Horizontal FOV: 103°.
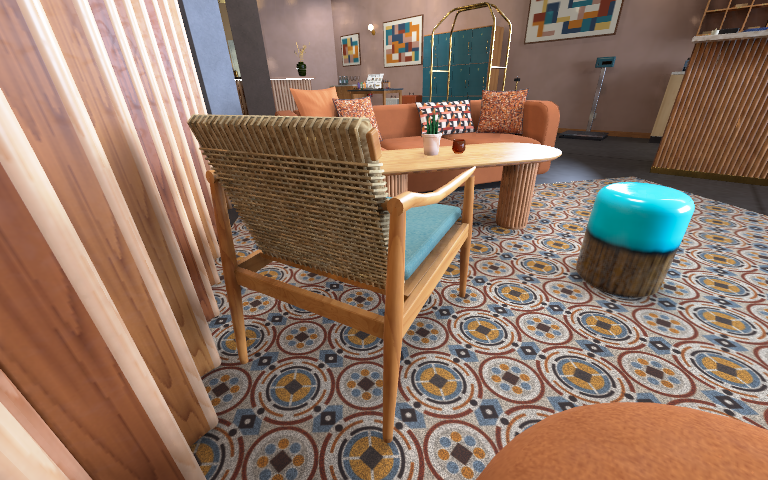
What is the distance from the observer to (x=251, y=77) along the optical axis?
5526 mm

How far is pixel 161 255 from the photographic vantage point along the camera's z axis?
861 millimetres

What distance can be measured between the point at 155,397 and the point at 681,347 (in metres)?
1.56

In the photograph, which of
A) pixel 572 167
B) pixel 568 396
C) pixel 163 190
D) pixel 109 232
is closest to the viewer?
pixel 109 232

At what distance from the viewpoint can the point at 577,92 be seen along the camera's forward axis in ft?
17.01

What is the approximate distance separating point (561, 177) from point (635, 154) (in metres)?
1.64

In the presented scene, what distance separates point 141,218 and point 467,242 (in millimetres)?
1054

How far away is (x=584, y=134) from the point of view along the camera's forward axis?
4.88 metres

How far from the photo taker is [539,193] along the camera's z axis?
8.642 ft

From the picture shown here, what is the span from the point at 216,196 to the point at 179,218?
0.36 metres

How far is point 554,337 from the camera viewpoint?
3.812ft

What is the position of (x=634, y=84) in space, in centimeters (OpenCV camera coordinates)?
(378.4, -234.9, 467.9)

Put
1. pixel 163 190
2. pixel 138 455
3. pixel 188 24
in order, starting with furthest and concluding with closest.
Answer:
pixel 188 24 > pixel 163 190 > pixel 138 455

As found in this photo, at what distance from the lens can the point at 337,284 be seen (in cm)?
151.8

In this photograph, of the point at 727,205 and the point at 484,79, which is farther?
the point at 484,79

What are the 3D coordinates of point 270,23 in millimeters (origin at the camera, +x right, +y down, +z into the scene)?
(-2921, -5572, 7972)

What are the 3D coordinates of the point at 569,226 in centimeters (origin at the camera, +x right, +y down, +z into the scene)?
(121.5, -8.8, 202.8)

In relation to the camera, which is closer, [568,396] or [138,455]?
[138,455]

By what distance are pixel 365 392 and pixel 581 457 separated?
0.72 meters

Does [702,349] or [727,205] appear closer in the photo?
[702,349]

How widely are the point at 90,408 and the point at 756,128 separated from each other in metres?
4.24

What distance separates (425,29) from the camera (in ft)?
21.58

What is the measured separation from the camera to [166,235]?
857mm
